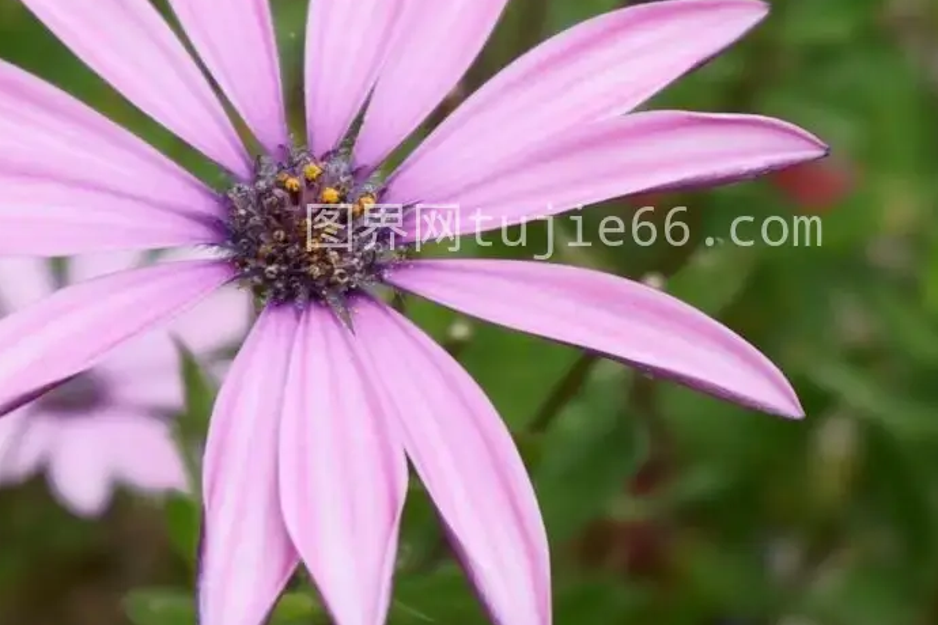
Where along the depth axis is the flower disc florets seen at (310, 231), counting from the camera? Give it in mm. -> Its depth is about 176 mm.
What does the flower disc florets seen at (310, 231) measure across? Give it in mm. -> The flower disc florets seen at (310, 231): about 11 mm.
